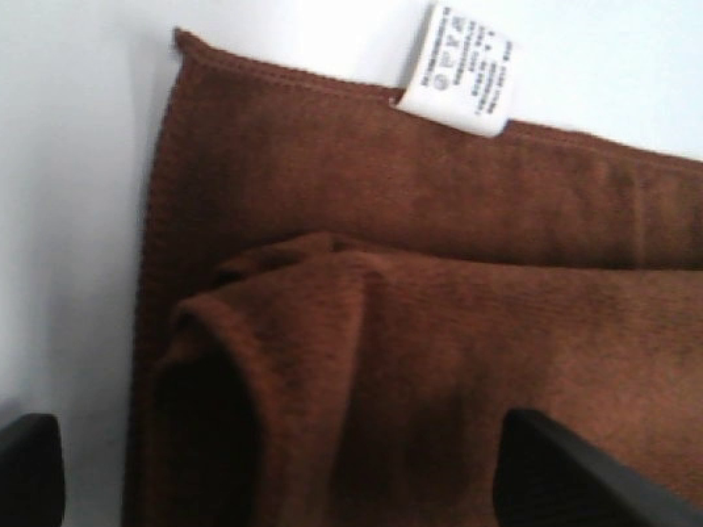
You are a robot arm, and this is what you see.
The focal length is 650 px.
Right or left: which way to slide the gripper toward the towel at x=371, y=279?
Right.
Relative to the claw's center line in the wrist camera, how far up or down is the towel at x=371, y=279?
Up: 0.029 meters.
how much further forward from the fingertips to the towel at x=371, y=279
0.016 meters.
